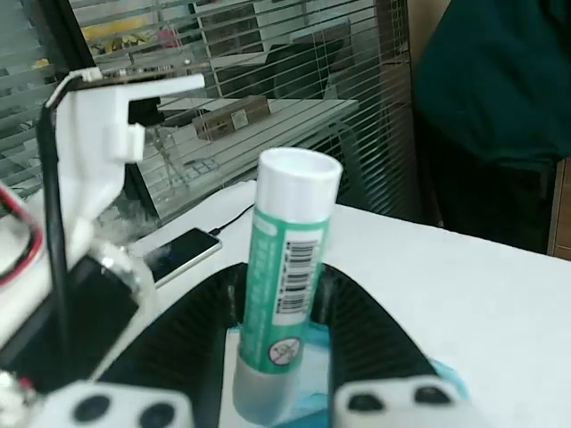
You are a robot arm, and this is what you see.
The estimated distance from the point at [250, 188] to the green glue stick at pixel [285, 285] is 60 cm.
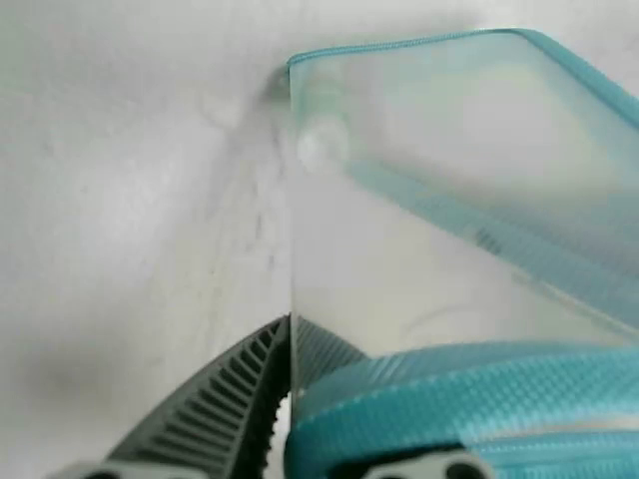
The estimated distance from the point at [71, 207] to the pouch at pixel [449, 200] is 20 cm.
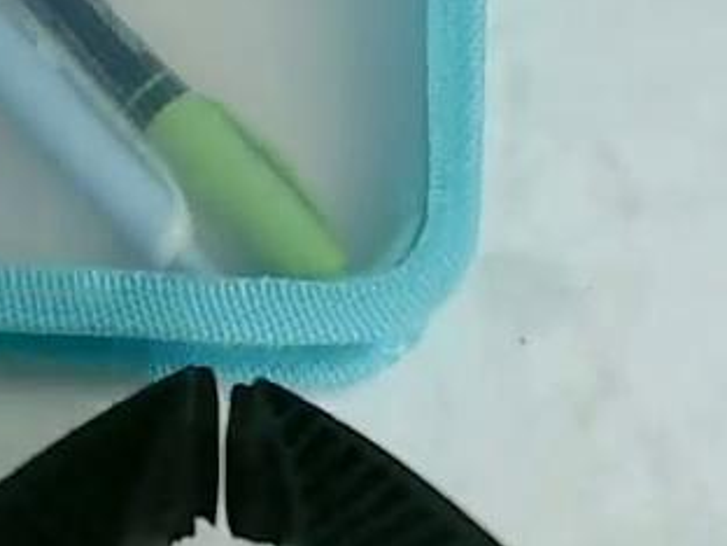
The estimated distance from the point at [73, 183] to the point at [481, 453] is 9 cm.
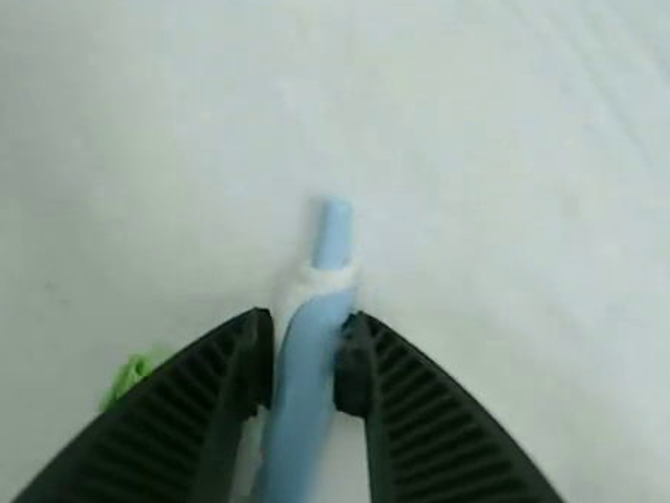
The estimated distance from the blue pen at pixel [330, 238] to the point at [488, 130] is 4 cm.
